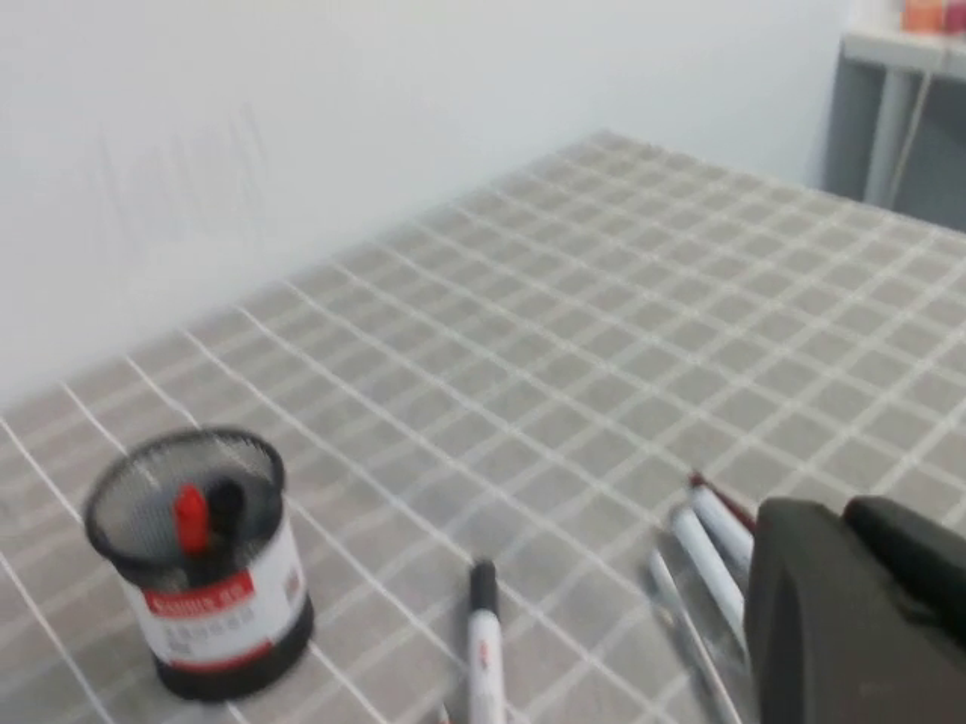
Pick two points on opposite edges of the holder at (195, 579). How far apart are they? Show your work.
Physical size: about 7.6 cm
Opposite edges: (124, 581), (295, 545)
Apparent size = sqrt((295 - 124)^2 + (581 - 545)^2) = 175 px
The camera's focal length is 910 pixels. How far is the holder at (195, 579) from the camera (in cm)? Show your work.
Distance = focal length * physical size / apparent size = 910 * 7.6 / 175 = 39.5 cm
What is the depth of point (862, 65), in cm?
129.0
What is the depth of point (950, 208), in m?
1.35
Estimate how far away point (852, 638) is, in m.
0.08
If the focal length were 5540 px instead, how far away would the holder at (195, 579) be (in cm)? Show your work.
Distance = focal length * physical size / apparent size = 5540 * 7.6 / 175 = 240.6 cm
